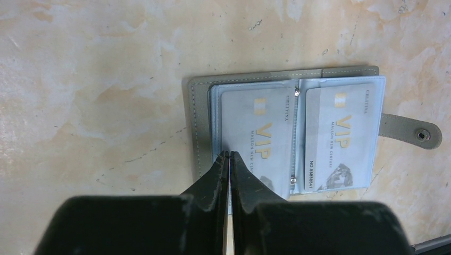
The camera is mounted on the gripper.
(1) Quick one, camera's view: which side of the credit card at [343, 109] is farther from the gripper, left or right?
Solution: right
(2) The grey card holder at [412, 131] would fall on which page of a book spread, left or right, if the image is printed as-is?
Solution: right
